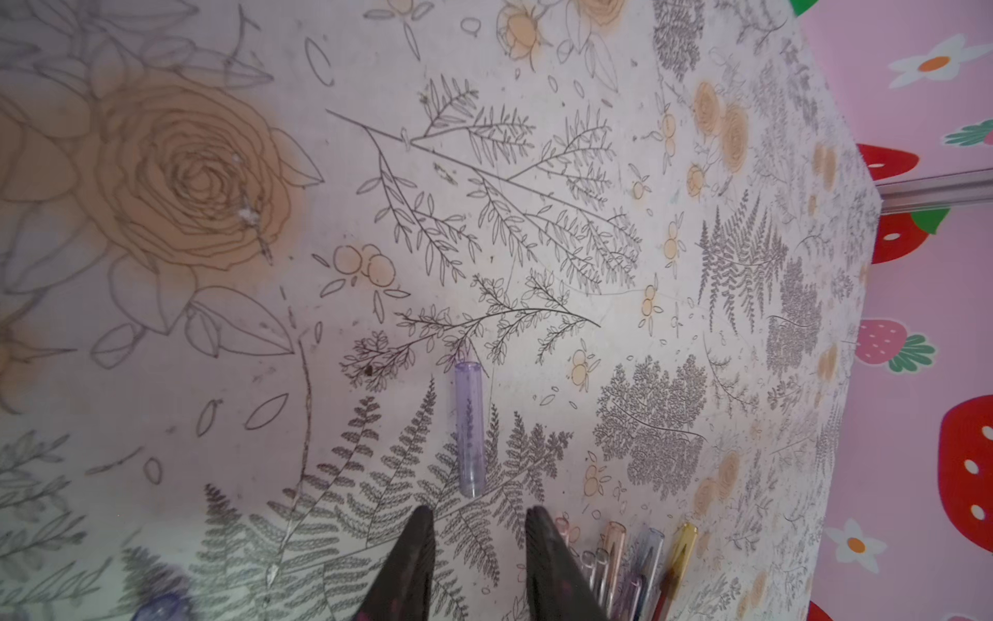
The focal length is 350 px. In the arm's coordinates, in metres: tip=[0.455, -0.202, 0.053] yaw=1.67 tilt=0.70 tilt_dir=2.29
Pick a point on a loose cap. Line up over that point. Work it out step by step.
Loose cap: pixel (469, 428)
Spot straight below the gripper: (426, 464)
Error right in the image ≈ 0.016 m
Error up in the image ≈ 0.010 m
Image right, in the arm's axes = (cos(yaw), sin(yaw)) = (cos(1.67), sin(1.67)) = (-0.099, 0.995)
Image up, in the arm's axes = (-sin(yaw), cos(yaw)) = (-0.995, -0.099)
Move = error right × image right + error up × image up = 0.016 × (-0.099, 0.995) + 0.010 × (-0.995, -0.099) = (-0.012, 0.015) m
New position = tip + move = (0.455, -0.202) + (-0.012, 0.015) = (0.443, -0.187) m
Length of the move = √((-0.012)² + 0.015²) = 0.019 m
Already lined up (within 0.02 m)? 0.019 < 0.02, so yes
